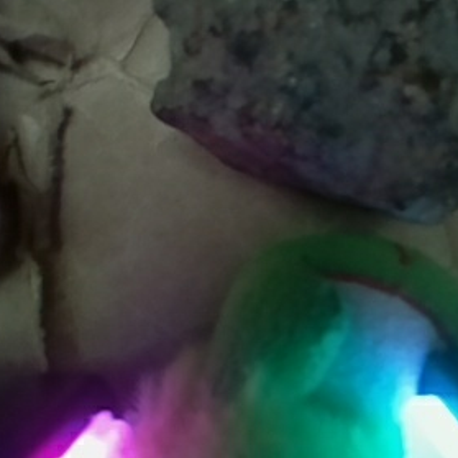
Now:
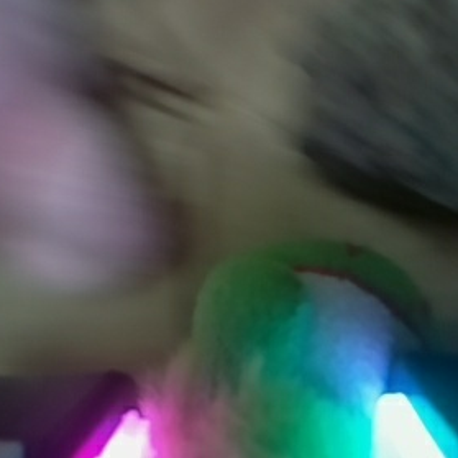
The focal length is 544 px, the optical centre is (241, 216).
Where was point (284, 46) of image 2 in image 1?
out of view
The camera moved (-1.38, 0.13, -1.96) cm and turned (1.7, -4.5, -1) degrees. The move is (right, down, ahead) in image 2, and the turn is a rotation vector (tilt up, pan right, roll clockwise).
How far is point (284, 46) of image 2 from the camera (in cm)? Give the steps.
Match in image 1: out of view, so can't triangulate
Depth ≈ 8.4 cm
